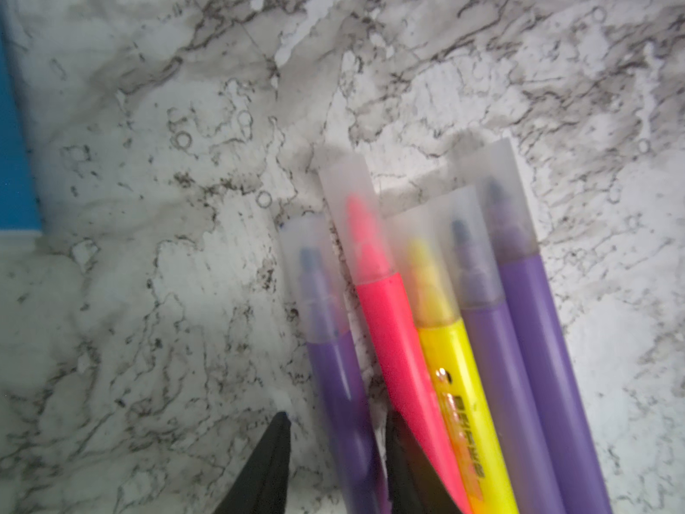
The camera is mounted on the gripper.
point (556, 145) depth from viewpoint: 11 cm
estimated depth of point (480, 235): 10 cm
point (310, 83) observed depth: 10 cm
